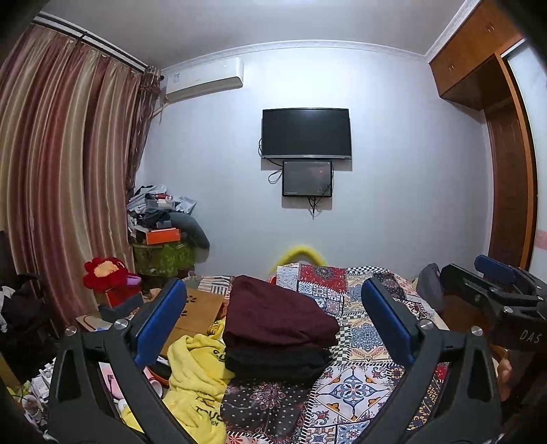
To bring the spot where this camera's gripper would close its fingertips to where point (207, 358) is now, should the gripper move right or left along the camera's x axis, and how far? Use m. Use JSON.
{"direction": "left", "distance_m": 0.182}

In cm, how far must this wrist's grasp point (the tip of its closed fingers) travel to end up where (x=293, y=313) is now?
42.8

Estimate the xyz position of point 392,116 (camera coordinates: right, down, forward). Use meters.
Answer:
(1.040, -0.915, 1.470)

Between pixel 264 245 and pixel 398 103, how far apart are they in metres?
1.792

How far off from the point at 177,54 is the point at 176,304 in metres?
2.420

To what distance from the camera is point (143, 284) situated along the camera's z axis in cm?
151.5

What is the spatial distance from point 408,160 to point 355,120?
22.83 inches

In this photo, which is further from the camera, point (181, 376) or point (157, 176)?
point (157, 176)

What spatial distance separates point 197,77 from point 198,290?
1.838 m

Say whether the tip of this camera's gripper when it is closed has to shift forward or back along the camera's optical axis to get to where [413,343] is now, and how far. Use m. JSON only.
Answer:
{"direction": "back", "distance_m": 0.068}

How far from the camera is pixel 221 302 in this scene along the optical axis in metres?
0.940

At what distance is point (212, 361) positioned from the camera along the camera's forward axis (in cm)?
45.5

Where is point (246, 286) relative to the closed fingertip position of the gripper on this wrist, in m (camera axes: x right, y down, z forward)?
(-0.081, 0.163, 0.477)

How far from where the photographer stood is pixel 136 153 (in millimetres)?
1676

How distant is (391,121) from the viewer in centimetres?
147.9

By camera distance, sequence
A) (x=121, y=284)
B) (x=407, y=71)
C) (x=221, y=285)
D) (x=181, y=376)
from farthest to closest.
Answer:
1. (x=407, y=71)
2. (x=221, y=285)
3. (x=121, y=284)
4. (x=181, y=376)

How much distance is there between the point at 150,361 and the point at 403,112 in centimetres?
211.4

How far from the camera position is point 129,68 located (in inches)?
50.94

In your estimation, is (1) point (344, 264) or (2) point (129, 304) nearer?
(2) point (129, 304)

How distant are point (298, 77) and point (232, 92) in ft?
2.040

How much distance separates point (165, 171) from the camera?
6.075 ft

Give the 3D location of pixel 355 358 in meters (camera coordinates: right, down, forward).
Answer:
(0.223, 0.379, 0.455)

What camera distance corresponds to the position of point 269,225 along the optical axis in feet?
5.777

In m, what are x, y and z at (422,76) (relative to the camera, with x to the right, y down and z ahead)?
(1.515, -1.471, 1.340)

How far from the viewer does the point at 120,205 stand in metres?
1.424

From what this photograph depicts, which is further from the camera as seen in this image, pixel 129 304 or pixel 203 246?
pixel 203 246

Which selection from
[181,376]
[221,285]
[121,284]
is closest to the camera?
[181,376]
